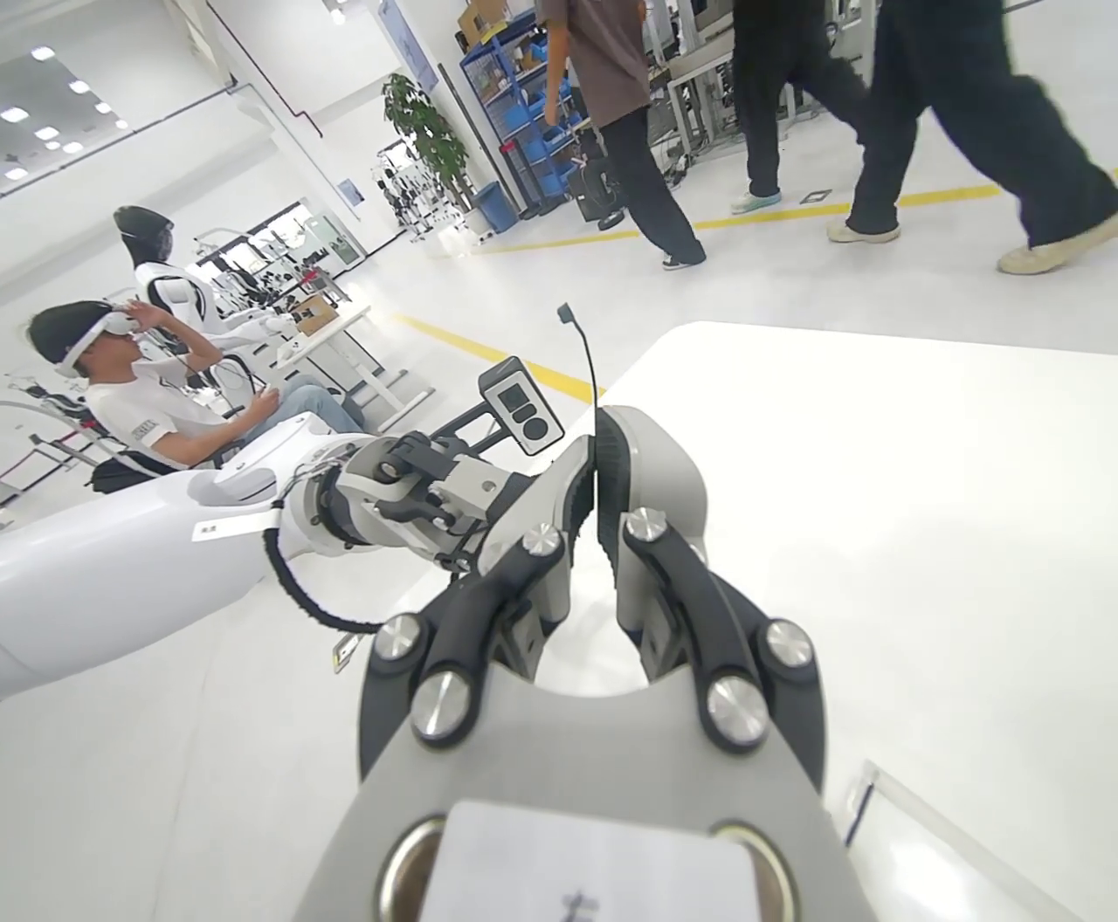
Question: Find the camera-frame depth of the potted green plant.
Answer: 14.2ft

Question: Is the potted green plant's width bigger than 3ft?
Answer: No

